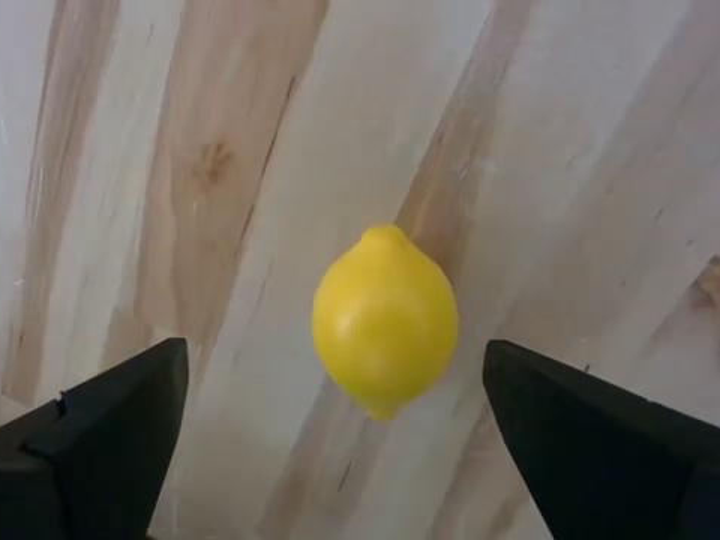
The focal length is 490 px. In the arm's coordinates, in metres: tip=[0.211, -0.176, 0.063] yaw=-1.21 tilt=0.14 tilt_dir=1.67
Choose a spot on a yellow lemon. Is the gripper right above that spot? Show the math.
Yellow lemon: at (384, 302)
Spot straight below the gripper: (344, 307)
Gap right in the picture ≈ 0.011 m
Gap up in the picture ≈ 0.003 m
Picture right, in the arm's axes = (cos(yaw), sin(yaw)) = (cos(-1.21), sin(-1.21)) = (0.353, -0.936)
Picture up, in the arm's axes = (-sin(yaw), cos(yaw)) = (0.936, 0.353)
Move = gap right × picture right + gap up × picture up = 0.011 × (0.353, -0.936) + 0.003 × (0.936, 0.353) = (0.007, -0.009) m
New position = tip + move = (0.211, -0.176) + (0.007, -0.009) = (0.218, -0.185) m
Length of the move = √(0.007² + (-0.009)²) = 0.011 m
Lined up (within 0.02 m)? 0.011 < 0.02, so yes
